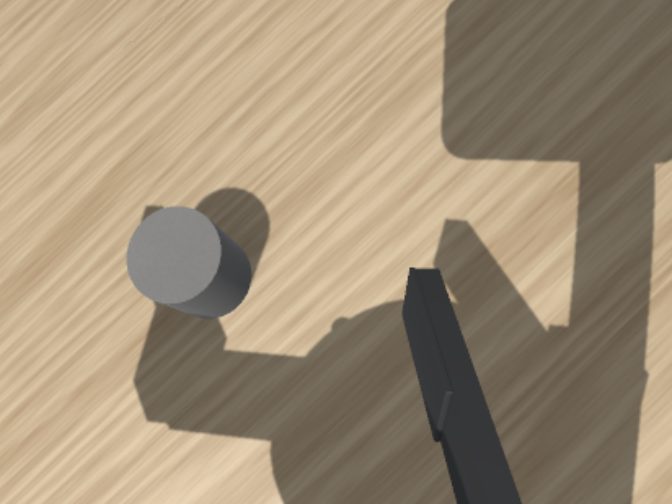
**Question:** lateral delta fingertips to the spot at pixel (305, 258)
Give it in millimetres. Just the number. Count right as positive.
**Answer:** 24

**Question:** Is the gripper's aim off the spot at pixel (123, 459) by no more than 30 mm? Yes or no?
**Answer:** no

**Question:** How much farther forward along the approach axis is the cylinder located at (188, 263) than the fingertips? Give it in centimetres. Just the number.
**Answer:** 2

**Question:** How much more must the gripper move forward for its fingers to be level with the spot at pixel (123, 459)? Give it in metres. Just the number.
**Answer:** 0.01

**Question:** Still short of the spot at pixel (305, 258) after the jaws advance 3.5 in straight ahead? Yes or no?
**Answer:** no

